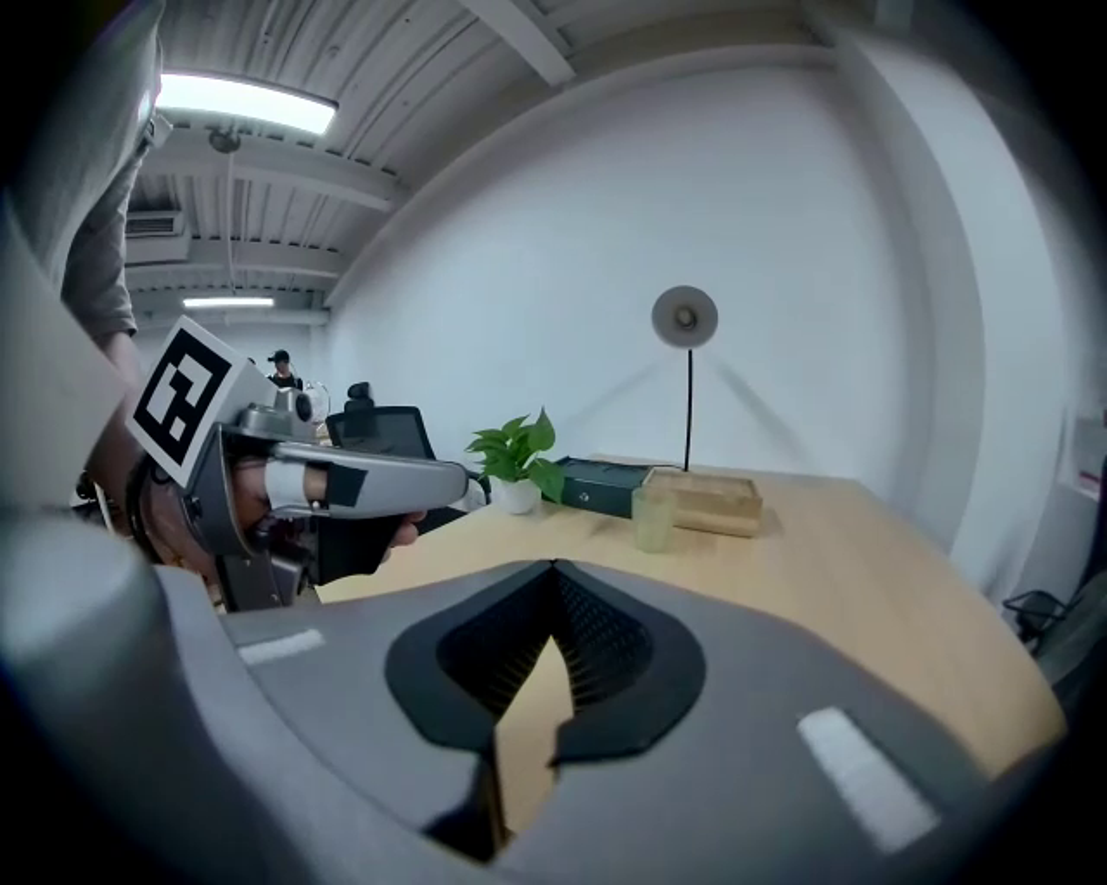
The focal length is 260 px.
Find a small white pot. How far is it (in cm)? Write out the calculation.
Position in the image: (516, 498)
Edges: (494, 495), (539, 497)
Size in the image = √((539 − 494)² + (497 − 495)²) = 45 px
Real size ≈ 9.6 cm
Depth = focal length × real size ÷ size in the image = 260 × 9.6 ÷ 45 = 55.5 cm
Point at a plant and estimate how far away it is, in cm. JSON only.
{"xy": [509, 450], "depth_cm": 54.3}
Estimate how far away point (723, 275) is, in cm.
70.7
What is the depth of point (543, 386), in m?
1.16
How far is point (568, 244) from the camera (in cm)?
98.0
